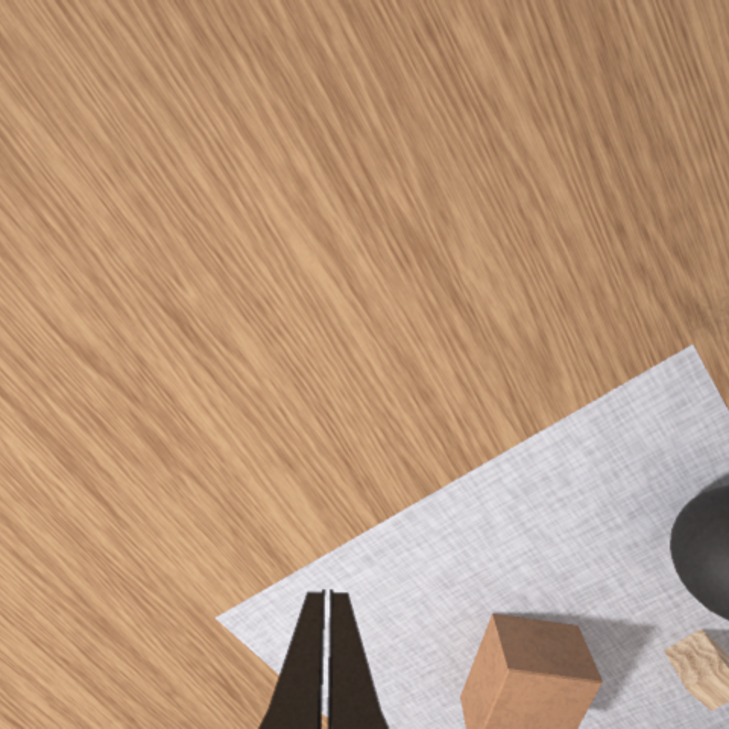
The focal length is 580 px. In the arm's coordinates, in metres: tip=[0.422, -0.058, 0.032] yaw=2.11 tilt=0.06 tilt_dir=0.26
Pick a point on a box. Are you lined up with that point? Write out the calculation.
Box: at (529, 676)
Going straight down, the gripper lands at: (337, 370)
Error right in the picture: about 0.091 m
Error up in the picture: about -0.136 m
Picture right, in the arm's axes = (cos(yaw), sin(yaw)) = (cos(2.11), sin(2.11)) = (-0.513, 0.858)
Picture up, in the arm's axes = (-sin(yaw), cos(yaw)) = (-0.858, -0.513)
Move = error right * picture right + error up * picture up = 0.091 * (-0.513, 0.858) + (-0.136) * (-0.858, -0.513) = (0.070, 0.148) m
Target = tip + move = (0.422, -0.058) + (0.070, 0.148) = (0.492, 0.090) m
Distance to move = sqrt(0.070^2 + 0.148^2) = 0.164 m
Lined up (within 0.02 m)? 0.164 >= 0.02, so no
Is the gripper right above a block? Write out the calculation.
Block: at (706, 670)
Going straight down, the gripper lands at: (337, 370)
Error right in the picture: about 0.183 m
Error up in the picture: about -0.147 m
Picture right, in the arm's axes = (cos(yaw), sin(yaw)) = (cos(2.11), sin(2.11)) = (-0.513, 0.858)
Picture up, in the arm's axes = (-sin(yaw), cos(yaw)) = (-0.858, -0.513)
Move = error right * picture right + error up * picture up = 0.183 * (-0.513, 0.858) + (-0.147) * (-0.858, -0.513) = (0.032, 0.232) m
Target = tip + move = (0.422, -0.058) + (0.032, 0.232) = (0.454, 0.174) m
Distance to move = sqrt(0.032^2 + 0.232^2) = 0.234 m
Lined up (within 0.02 m)? 0.234 >= 0.02, so no
